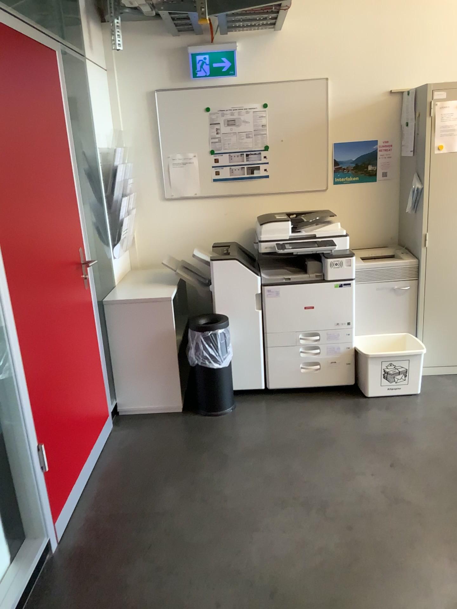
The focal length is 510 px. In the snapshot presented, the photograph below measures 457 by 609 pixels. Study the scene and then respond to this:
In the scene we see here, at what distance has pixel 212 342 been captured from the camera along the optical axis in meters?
3.06

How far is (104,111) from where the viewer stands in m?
3.46

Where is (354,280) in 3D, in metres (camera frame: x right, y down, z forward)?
(0.83, -0.11, 3.29)

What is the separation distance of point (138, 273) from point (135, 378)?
0.88 m

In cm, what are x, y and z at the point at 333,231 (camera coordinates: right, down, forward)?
(69, -44, 328)

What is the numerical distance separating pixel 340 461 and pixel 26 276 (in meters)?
1.78

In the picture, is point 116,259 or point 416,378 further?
point 116,259

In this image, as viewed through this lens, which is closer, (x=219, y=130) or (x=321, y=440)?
(x=321, y=440)

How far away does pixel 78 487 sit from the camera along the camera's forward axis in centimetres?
250

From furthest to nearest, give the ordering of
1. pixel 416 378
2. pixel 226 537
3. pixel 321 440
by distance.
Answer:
pixel 416 378
pixel 321 440
pixel 226 537

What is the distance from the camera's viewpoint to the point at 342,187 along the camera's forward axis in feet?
12.1

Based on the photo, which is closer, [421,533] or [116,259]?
[421,533]

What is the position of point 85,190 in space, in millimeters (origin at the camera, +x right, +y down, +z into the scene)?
(-826, -627, 2943)

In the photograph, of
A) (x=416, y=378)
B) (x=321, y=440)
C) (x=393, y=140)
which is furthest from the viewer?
(x=393, y=140)

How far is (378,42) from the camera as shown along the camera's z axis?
11.2 ft

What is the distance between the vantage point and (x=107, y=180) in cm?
349

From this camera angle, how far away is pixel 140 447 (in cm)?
287

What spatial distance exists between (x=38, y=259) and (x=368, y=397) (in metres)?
2.19

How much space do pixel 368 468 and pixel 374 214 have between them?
76.1 inches

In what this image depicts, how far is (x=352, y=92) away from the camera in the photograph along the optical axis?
11.5 feet

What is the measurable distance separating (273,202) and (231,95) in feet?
2.62

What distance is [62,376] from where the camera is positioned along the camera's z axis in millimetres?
2359

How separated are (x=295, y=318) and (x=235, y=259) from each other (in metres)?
0.54
